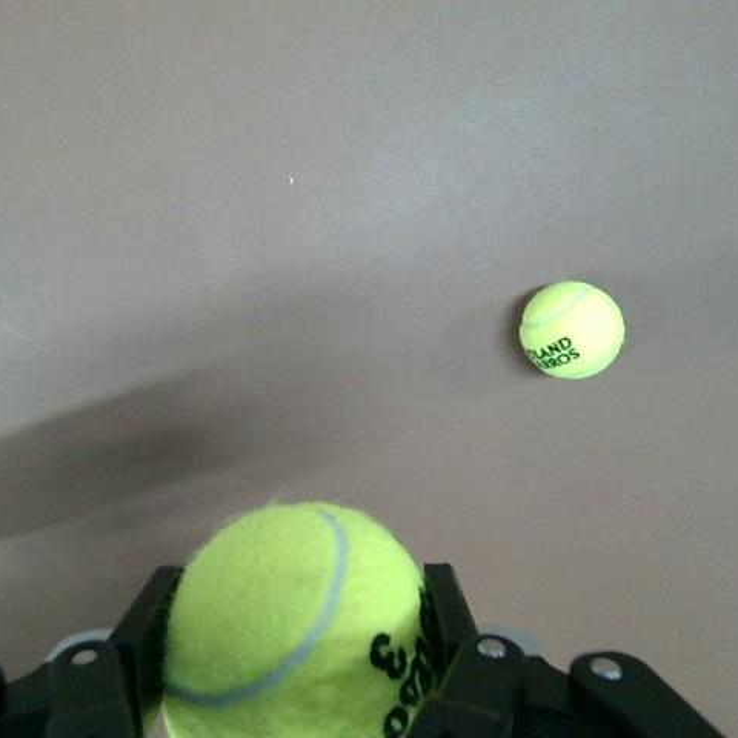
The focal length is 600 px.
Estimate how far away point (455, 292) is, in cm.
44.3
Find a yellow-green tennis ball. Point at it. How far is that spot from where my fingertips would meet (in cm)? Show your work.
Where the fingertips would meet: at (304, 588), depth ≈ 16.4 cm
Yellow-green tennis ball: at (574, 331), depth ≈ 38.9 cm
Forward = object depth - fingertip depth = 38.9 - 16.4 = 22.5 cm
Right of the fingertips ≈ 16.2 cm
Down from the fingertips ≈ -8.6 cm
Distance = √(forward² + right² + down²) = √(22.5² + 16.2² + (-8.6)²) = 29.0 cm
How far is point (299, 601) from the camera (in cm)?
11.6
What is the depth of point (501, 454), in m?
0.47
